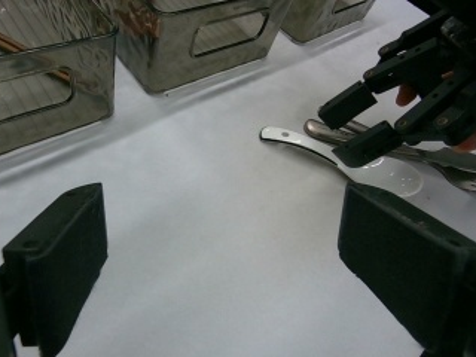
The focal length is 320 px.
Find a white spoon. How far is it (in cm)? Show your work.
Pixel: (387, 173)
Edges: (260, 132), (421, 185)
Size in the image = sqrt((421 - 260)**2 + (185 - 132)**2) = 169 px
Real size ~ 14.8 cm
Distance from the camera = focal length * real size / size in the image = 320 * 14.8 / 169 = 28.0 cm
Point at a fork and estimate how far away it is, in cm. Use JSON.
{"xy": [470, 182], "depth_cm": 30.3}
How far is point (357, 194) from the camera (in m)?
0.09
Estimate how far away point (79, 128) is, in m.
0.25
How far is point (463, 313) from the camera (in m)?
0.06
